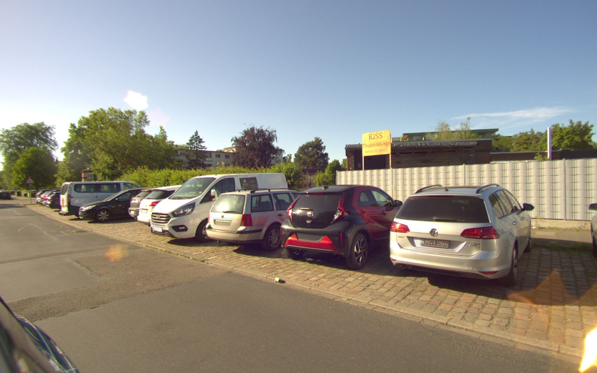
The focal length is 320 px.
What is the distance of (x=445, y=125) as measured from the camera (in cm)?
6377

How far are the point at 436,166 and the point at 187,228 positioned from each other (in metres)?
10.1

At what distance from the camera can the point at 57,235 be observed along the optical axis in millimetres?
11362

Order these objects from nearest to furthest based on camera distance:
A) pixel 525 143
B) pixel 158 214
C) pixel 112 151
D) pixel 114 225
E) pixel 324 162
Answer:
pixel 158 214 < pixel 114 225 < pixel 112 151 < pixel 525 143 < pixel 324 162

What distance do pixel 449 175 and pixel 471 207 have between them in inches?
241

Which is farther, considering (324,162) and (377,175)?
(324,162)

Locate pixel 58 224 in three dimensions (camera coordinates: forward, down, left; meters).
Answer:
(15.16, 1.77, 11.55)

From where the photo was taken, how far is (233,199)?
27.1 ft

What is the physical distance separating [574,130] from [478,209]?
5946 cm

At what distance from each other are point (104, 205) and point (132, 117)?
2128 cm

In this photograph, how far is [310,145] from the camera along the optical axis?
3010 inches

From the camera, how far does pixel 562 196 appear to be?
883cm

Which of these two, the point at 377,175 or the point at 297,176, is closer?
the point at 377,175

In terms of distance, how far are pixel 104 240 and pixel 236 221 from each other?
556cm

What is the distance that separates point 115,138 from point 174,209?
30.1 m

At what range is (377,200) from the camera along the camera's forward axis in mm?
6680

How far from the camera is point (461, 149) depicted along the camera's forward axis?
43.0ft

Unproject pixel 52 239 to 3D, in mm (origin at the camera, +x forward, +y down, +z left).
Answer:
(10126, 1656, 7918)

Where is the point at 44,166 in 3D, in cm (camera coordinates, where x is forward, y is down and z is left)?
(7157, -449, 5778)

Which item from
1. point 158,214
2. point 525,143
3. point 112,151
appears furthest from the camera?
point 525,143

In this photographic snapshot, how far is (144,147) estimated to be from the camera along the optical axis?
3477cm

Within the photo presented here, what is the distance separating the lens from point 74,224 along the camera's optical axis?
15.0 metres

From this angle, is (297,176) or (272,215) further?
(297,176)
